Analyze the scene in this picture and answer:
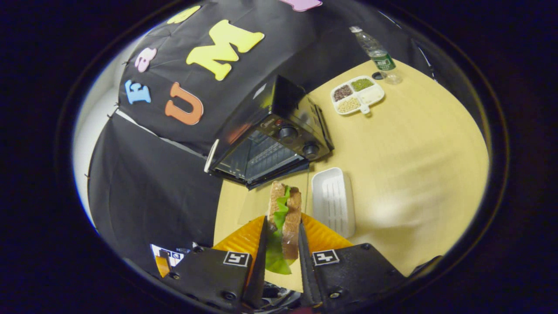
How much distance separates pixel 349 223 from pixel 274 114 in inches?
9.80

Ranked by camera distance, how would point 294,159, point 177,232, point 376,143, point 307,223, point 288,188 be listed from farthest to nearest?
point 177,232
point 294,159
point 376,143
point 288,188
point 307,223

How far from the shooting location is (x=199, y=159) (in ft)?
3.06

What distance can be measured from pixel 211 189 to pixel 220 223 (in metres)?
0.52

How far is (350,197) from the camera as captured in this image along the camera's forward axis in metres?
0.23

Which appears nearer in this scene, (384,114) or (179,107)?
(384,114)

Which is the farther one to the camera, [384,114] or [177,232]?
[177,232]

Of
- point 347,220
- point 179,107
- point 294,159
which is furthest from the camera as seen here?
point 179,107

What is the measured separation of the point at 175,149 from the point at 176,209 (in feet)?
2.02

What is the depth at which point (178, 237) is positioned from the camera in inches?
32.36

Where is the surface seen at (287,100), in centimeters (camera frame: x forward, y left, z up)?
(27.3, -1.6, 14.2)

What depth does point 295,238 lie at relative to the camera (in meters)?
0.10

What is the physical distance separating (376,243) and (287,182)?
305 mm

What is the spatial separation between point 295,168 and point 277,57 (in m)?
0.54

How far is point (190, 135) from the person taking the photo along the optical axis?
0.84m

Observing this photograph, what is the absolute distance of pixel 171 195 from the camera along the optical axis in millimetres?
982

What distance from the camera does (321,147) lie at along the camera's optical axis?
29.9 cm

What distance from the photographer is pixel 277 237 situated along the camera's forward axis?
109 millimetres

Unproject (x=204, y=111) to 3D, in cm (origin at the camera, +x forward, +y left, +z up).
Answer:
(69.2, 44.0, 31.9)

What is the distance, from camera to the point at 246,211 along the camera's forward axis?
522 millimetres

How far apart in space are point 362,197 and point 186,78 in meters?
0.91

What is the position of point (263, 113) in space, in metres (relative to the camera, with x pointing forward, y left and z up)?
(0.238, 0.029, 0.093)

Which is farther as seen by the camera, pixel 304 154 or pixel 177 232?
pixel 177 232
